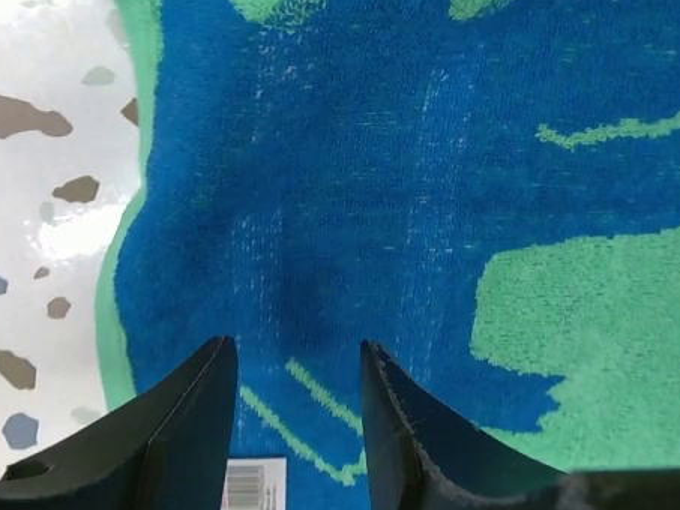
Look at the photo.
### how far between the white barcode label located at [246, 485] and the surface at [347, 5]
162mm

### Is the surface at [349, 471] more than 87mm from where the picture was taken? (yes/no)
yes

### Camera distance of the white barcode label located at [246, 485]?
209mm

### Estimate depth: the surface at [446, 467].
72mm

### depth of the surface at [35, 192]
164mm

